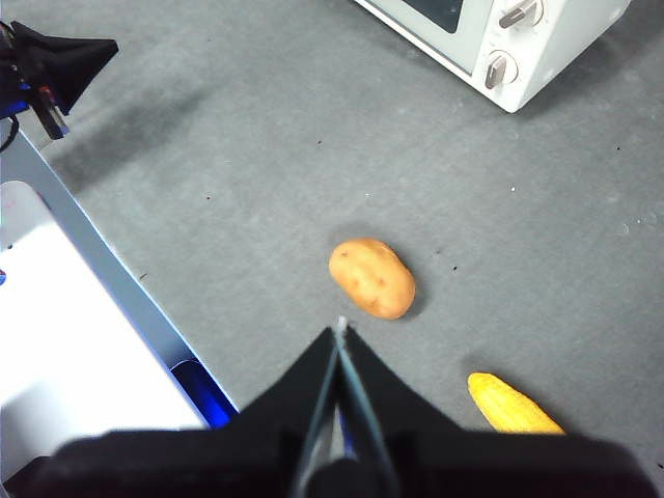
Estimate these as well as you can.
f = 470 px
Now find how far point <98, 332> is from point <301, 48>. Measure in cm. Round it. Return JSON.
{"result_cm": 41}
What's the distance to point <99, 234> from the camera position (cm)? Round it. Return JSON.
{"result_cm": 52}
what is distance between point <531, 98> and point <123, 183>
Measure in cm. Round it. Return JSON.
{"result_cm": 49}
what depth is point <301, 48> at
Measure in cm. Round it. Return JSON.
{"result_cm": 60}
